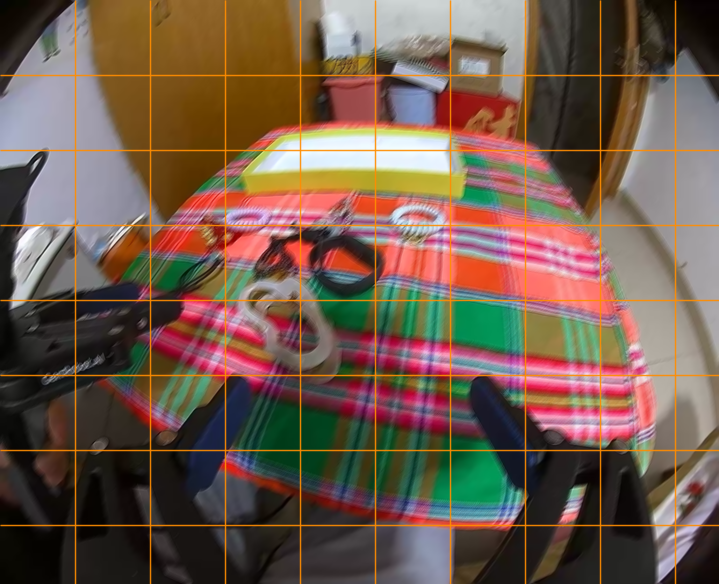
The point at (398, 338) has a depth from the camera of 19.6 centimeters.
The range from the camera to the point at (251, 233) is 28.5 centimeters.
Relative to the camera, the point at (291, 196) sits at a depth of 32.4 centimeters.
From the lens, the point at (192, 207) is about 34.3 centimeters away.
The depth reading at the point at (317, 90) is 78.7 centimeters.
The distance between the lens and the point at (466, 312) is 20.3 centimeters.
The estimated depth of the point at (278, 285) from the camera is 19.4 centimeters.
